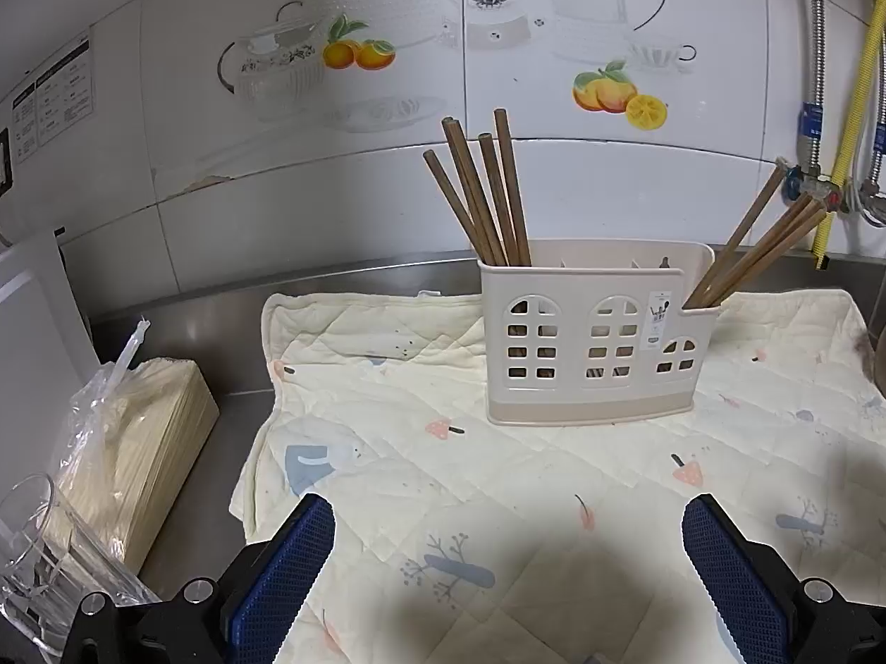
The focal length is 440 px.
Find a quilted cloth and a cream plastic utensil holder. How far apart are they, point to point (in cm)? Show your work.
Quilted cloth: pixel (509, 650), depth ≈ 21.0 cm
Cream plastic utensil holder: pixel (588, 332), depth ≈ 31.9 cm
Offset in the image plane ≈ 19.6 cm
Depth offset = 31.9 − 21.0 = 10.9 cm
Total distance = √(offset in the image plane² + depth offset²) = √(19.6² + 10.9²) = 22.4 cm
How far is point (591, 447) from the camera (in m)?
0.347
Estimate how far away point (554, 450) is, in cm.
34.6
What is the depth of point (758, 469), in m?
0.314
